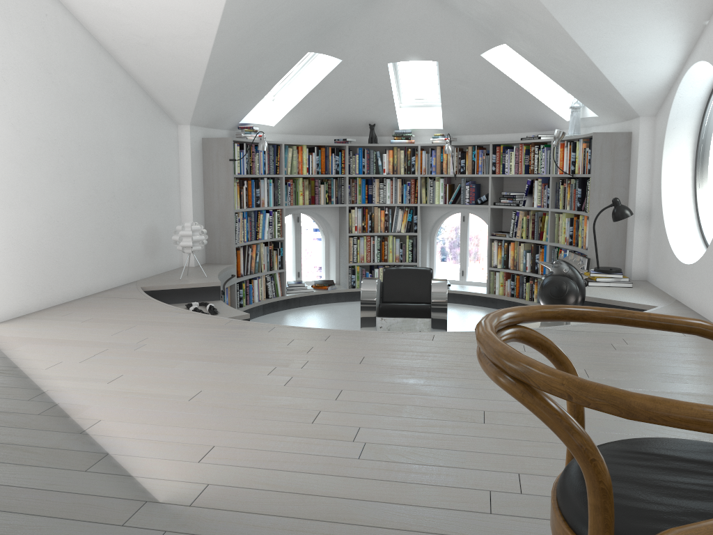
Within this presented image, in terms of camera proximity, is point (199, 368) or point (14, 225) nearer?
point (199, 368)

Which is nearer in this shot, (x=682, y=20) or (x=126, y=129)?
(x=682, y=20)

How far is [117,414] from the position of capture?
2.49 m

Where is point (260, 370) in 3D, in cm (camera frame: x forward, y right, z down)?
(306, -47, 60)

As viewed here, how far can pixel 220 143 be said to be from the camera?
6.60m

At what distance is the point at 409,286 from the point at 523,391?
5471 millimetres

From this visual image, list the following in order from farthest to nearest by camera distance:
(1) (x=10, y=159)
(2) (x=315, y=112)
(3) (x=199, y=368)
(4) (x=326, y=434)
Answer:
1. (2) (x=315, y=112)
2. (1) (x=10, y=159)
3. (3) (x=199, y=368)
4. (4) (x=326, y=434)

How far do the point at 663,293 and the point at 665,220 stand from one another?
0.62 meters

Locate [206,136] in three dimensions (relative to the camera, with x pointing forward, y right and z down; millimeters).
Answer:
(6732, -1637, -1222)

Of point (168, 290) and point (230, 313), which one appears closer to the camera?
point (230, 313)

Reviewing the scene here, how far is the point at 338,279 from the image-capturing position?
840 centimetres

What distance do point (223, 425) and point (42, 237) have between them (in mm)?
2802

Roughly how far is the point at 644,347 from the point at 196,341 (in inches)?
100

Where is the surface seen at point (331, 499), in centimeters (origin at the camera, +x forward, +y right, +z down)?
(184, -8, 75)

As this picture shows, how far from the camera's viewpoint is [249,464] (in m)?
2.07

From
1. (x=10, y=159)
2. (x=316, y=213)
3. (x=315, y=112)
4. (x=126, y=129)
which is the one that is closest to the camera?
(x=10, y=159)

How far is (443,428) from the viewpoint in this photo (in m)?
2.36

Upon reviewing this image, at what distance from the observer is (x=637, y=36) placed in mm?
4448

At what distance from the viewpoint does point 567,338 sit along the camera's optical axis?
3.64m

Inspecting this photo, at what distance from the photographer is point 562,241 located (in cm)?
677

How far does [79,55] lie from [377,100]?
3717 mm

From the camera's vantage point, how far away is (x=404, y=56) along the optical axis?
6937 mm

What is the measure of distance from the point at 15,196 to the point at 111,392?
2.12 metres
